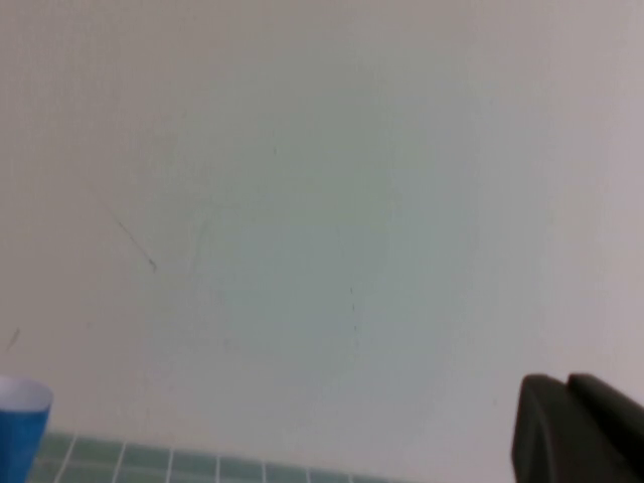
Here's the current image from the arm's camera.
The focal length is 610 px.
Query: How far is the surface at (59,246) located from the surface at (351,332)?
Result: Close to 28.1 cm.
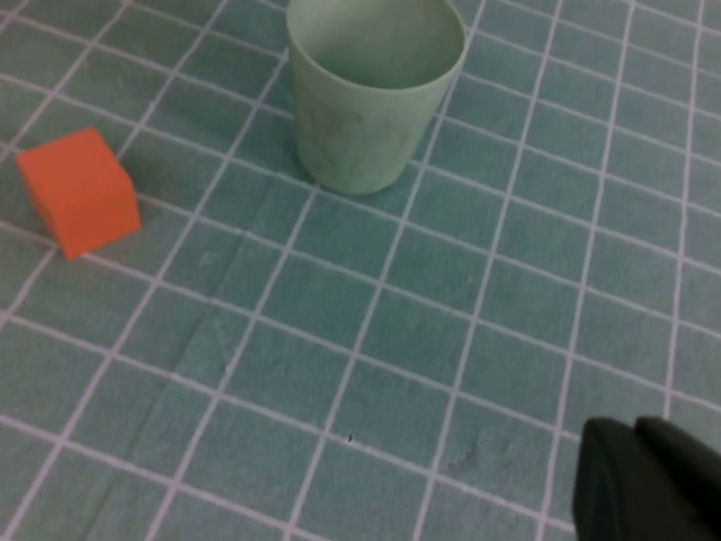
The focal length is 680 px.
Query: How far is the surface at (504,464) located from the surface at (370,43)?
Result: Close to 21.6 cm.
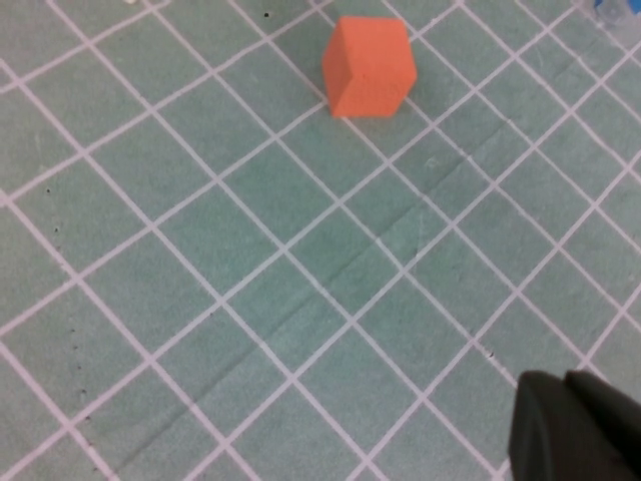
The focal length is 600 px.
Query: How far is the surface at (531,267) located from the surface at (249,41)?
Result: Close to 20.1 cm.
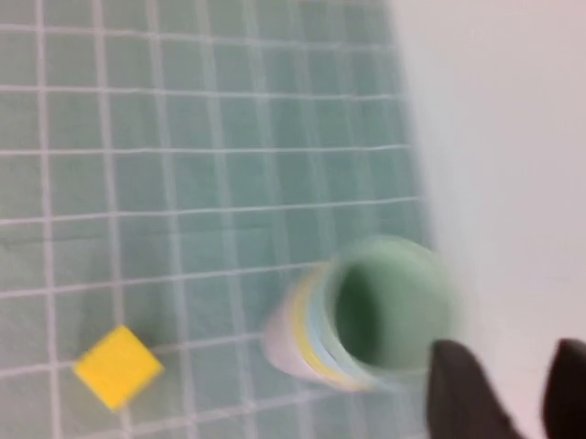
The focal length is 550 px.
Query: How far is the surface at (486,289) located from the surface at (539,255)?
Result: Close to 5.7 cm.
